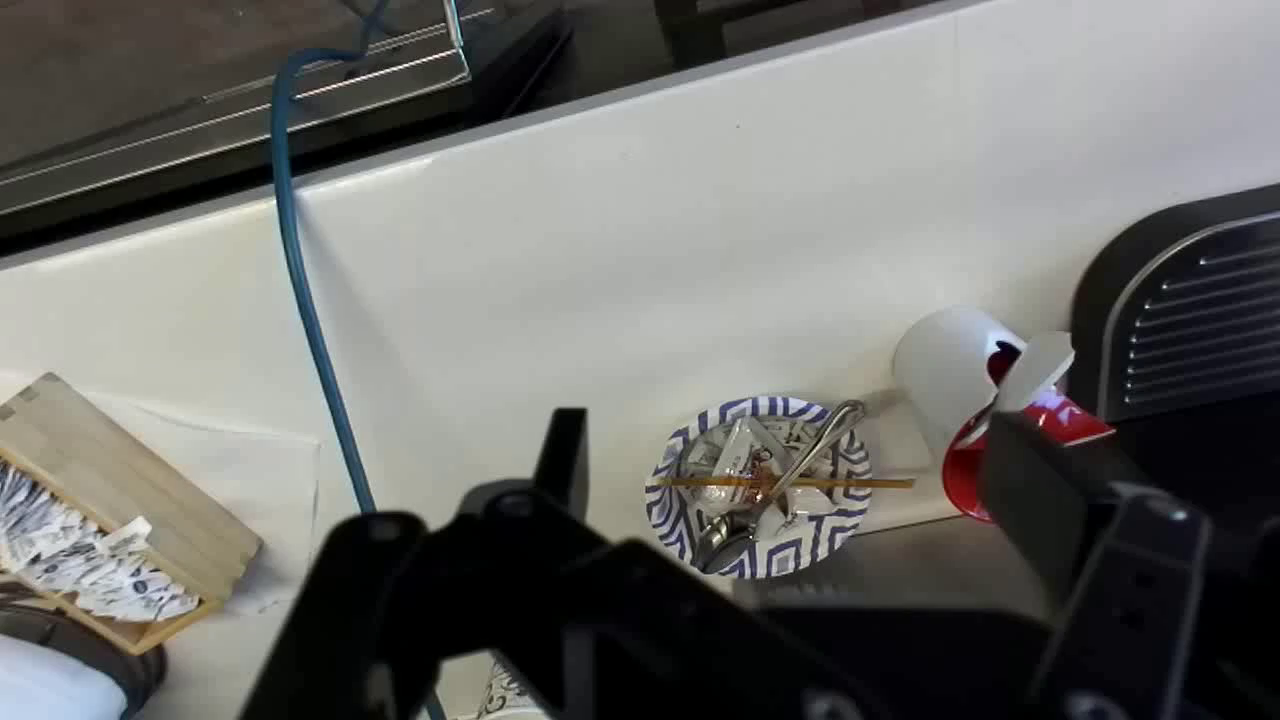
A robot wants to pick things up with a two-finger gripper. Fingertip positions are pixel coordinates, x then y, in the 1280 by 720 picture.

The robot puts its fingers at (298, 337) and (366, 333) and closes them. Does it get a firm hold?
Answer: Yes

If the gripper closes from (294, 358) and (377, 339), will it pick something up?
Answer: Yes

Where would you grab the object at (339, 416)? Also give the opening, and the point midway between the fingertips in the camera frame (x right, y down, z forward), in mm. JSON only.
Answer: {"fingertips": [[293, 355], [375, 338]], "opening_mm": 52, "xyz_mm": [-185, -9, 437]}

